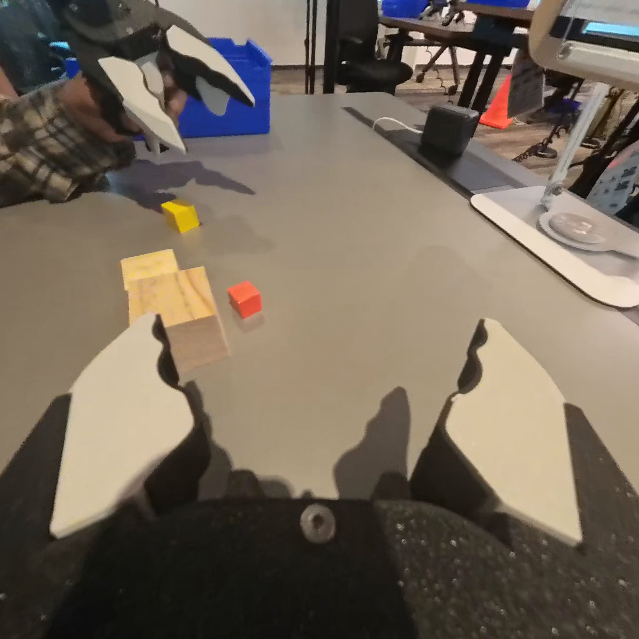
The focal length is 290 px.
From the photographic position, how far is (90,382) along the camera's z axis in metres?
0.081

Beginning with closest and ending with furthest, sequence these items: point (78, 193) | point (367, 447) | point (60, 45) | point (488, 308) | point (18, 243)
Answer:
point (367, 447) → point (488, 308) → point (18, 243) → point (78, 193) → point (60, 45)

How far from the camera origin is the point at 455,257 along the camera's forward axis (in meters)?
0.323

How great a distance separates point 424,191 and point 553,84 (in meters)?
4.019

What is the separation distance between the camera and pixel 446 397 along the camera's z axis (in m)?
0.210

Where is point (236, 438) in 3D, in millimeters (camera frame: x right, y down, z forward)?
(-53, 76, 183)

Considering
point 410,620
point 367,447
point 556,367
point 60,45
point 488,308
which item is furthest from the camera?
point 60,45

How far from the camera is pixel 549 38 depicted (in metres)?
0.308

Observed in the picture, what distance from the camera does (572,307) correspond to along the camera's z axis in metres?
0.279

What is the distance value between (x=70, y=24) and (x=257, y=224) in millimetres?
209

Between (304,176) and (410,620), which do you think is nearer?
(410,620)

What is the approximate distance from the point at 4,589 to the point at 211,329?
156 millimetres

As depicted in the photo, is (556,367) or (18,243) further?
(18,243)

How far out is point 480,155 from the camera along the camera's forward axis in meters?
0.522

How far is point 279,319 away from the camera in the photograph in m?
0.250

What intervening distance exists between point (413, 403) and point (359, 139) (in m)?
0.522

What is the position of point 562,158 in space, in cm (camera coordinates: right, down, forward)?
(30.1, -20.0, 36.2)

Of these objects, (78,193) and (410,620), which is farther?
(78,193)

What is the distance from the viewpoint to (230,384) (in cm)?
20.8

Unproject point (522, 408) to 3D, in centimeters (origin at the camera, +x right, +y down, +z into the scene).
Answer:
(5.3, 2.4, 7.6)

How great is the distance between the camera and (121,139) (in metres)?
0.348

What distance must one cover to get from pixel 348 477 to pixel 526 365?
0.125 m

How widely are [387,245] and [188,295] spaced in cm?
22.5
